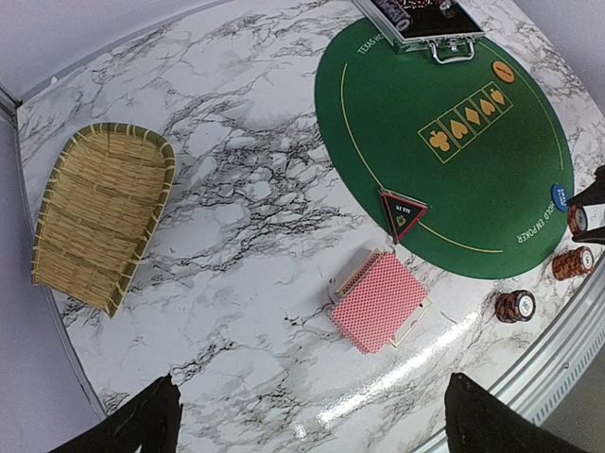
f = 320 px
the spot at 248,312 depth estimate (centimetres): 32.9
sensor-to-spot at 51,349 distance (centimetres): 28.7
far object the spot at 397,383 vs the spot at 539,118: spot at 539,118
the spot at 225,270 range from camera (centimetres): 33.5
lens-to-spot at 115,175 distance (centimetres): 33.3
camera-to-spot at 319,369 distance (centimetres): 32.3
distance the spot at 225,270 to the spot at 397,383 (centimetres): 23.3
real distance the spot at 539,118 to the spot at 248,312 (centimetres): 58.3
